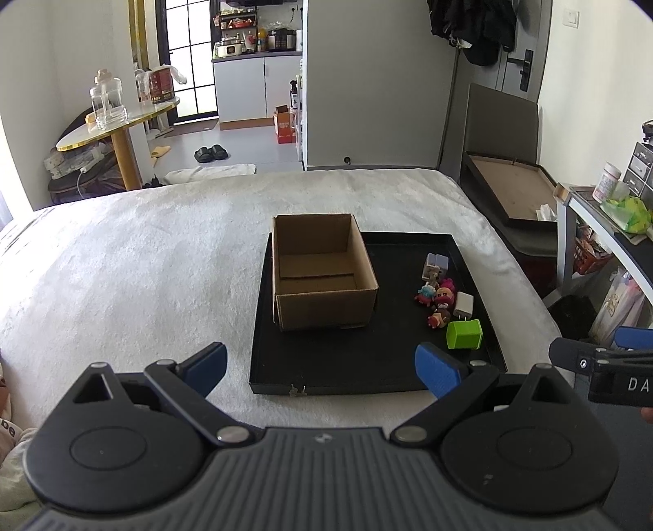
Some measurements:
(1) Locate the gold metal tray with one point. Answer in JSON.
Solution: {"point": null}
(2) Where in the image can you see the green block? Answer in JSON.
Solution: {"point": [464, 334]}
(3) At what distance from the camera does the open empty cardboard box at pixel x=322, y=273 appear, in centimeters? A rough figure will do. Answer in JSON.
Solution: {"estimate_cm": 58}
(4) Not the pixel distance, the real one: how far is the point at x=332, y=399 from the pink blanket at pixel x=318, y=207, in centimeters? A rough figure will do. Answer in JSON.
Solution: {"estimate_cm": null}
